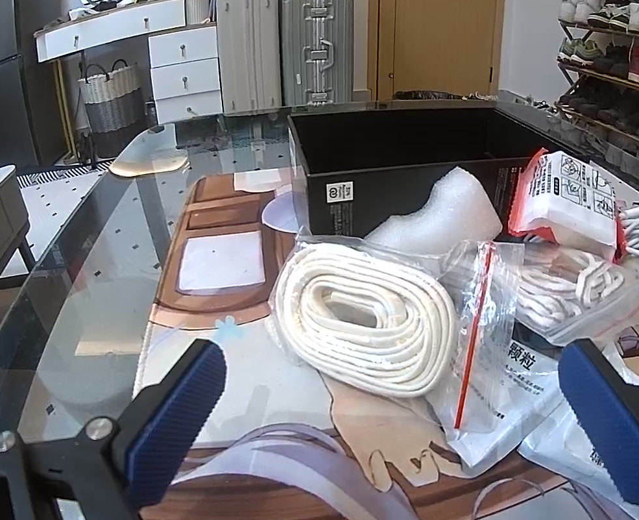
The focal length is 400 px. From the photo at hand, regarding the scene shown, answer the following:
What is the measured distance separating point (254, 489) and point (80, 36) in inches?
84.00

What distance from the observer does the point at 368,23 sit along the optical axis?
2100 millimetres

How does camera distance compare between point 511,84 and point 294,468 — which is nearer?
point 294,468

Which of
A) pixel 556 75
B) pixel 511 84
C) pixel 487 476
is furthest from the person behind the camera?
pixel 511 84

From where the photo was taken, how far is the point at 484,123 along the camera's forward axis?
301 millimetres

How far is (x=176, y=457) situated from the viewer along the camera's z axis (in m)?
0.086

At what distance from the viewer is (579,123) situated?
5.180ft

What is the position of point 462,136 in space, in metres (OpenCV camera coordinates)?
(0.117, -0.102, 0.304)

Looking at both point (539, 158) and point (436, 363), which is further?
point (539, 158)

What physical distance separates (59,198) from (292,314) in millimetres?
1793

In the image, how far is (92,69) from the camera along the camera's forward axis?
187.0 centimetres

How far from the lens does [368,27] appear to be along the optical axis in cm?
211.5

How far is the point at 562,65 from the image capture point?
1.448 m

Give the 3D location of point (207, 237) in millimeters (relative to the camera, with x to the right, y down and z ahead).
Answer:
(-84, -16, 288)

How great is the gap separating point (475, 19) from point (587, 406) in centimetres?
276.4

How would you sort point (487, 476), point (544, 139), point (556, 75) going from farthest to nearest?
point (556, 75) > point (544, 139) > point (487, 476)

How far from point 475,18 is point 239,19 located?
1574 mm

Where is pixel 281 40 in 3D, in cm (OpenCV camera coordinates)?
(-21.8, -103.6, 170.5)

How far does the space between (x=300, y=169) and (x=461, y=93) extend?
2.664 metres

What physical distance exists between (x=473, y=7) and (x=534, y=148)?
2.531 meters

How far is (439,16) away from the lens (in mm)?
2101

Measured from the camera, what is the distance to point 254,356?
19.3cm

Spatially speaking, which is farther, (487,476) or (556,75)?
(556,75)
